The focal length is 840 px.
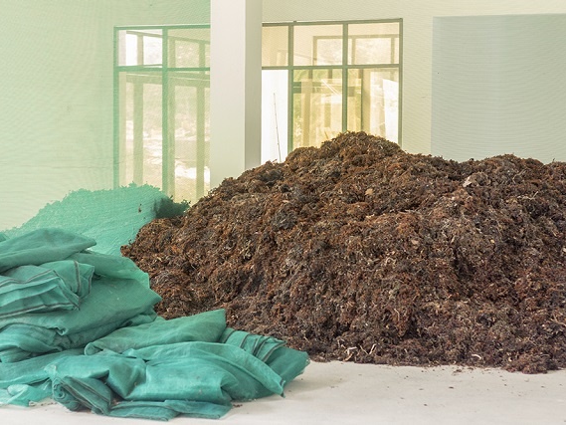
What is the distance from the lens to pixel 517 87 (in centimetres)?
790

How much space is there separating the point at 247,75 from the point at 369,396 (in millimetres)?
3475

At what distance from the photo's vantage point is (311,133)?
10828mm

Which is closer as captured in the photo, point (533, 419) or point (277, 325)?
point (533, 419)

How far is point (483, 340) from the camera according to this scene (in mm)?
3425

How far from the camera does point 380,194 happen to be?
4.34m

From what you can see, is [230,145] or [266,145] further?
[266,145]

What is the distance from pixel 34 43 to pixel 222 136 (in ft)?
6.42

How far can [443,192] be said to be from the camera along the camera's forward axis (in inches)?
168

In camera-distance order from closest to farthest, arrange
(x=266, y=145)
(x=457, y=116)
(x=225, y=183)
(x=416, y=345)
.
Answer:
1. (x=416, y=345)
2. (x=225, y=183)
3. (x=457, y=116)
4. (x=266, y=145)

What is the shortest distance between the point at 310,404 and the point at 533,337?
1.12 m

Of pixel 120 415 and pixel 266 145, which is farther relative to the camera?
pixel 266 145

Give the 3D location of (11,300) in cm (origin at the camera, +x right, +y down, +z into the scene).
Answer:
(-93, 30, 289)

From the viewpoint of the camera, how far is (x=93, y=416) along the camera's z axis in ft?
8.61

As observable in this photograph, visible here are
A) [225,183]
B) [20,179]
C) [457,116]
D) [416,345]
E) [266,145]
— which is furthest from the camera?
[266,145]

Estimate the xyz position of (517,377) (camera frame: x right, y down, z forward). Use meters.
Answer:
(0.88, 0.62, 3.17)

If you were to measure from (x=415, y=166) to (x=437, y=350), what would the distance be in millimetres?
1372

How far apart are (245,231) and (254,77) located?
202cm

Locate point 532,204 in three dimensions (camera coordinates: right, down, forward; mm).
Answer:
(1240, -40, 4216)

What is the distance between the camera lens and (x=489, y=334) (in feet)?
11.3

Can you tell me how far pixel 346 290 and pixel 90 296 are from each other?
1.17m

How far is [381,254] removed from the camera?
12.5 ft

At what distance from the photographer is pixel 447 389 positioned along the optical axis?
300 centimetres
